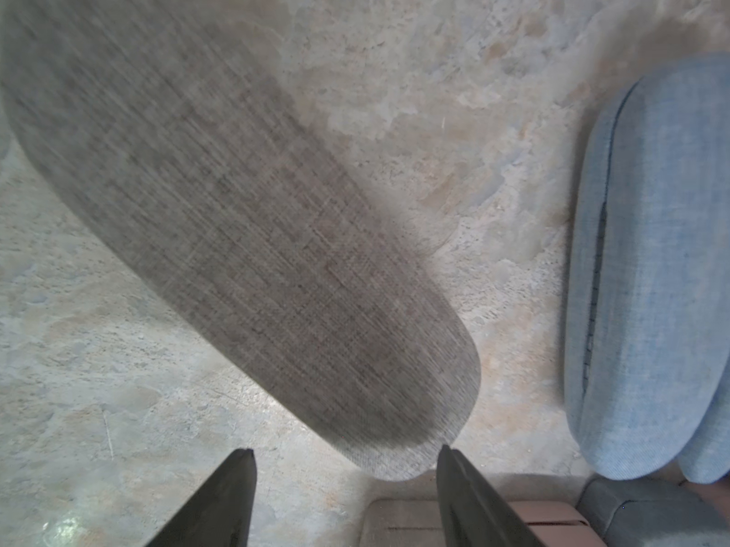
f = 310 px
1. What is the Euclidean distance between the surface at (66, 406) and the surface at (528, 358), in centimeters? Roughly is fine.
Roughly 21 cm.
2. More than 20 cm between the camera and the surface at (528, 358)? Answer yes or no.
No.
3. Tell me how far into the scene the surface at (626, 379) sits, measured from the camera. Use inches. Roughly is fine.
Roughly 5 in.
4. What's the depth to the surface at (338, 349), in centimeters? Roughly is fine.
Roughly 9 cm.
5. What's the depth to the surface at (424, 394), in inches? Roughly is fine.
Roughly 4 in.
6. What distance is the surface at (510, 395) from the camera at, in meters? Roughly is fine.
Roughly 0.16 m.
